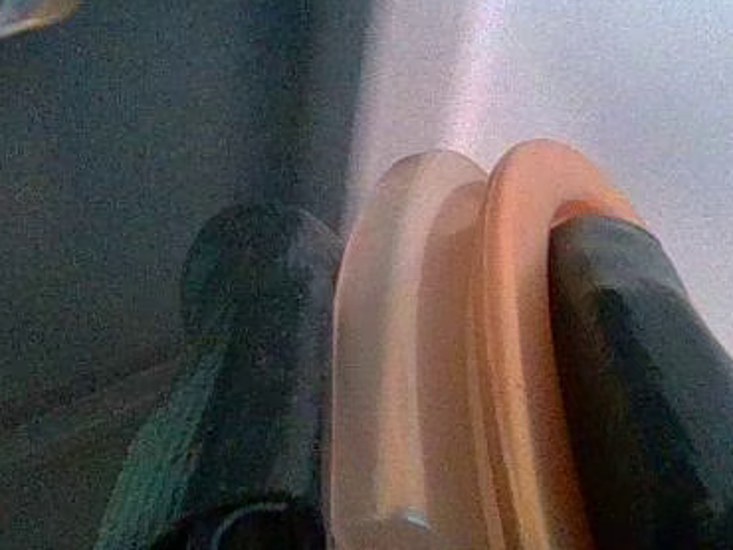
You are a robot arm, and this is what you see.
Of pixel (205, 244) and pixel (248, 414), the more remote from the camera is pixel (205, 244).
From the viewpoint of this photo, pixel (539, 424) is 6.8 centimetres away.
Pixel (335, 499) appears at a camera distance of 7.0 centimetres.
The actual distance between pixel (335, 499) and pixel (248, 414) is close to 1.4 centimetres.
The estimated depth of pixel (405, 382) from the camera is 7.3 centimetres.
